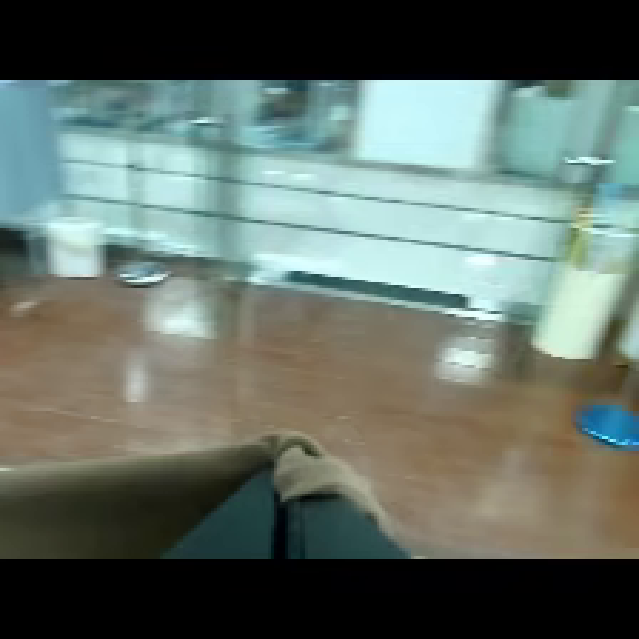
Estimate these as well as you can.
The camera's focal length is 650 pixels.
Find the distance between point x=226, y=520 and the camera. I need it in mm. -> The depth is 150 mm.
